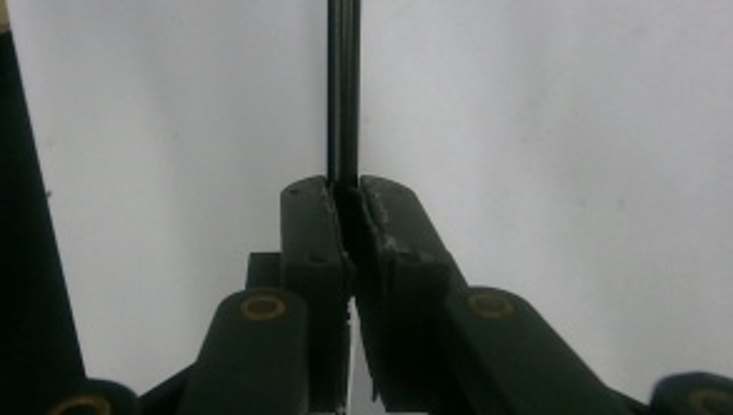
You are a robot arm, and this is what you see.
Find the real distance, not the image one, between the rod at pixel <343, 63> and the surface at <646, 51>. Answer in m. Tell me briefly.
The rod at pixel <343, 63> and the surface at <646, 51> are 0.115 m apart.
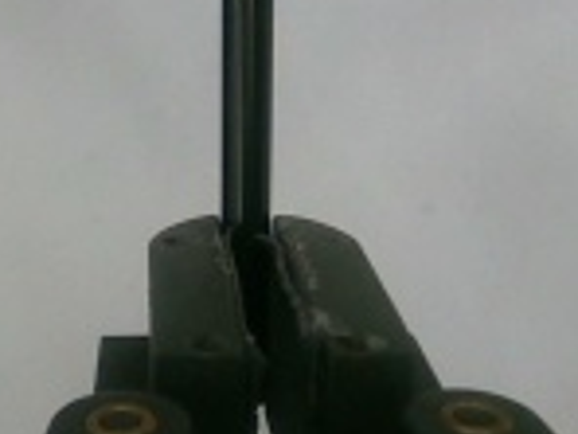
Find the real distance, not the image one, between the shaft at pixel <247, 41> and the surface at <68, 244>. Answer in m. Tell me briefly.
The shaft at pixel <247, 41> and the surface at <68, 244> are 0.126 m apart.
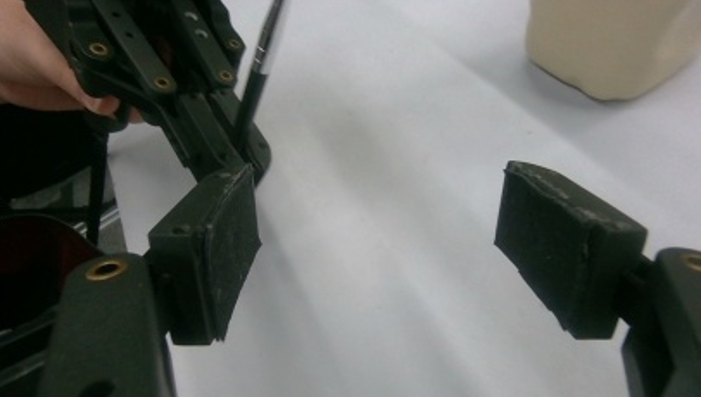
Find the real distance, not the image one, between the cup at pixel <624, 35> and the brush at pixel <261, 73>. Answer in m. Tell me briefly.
The cup at pixel <624, 35> and the brush at pixel <261, 73> are 0.175 m apart.
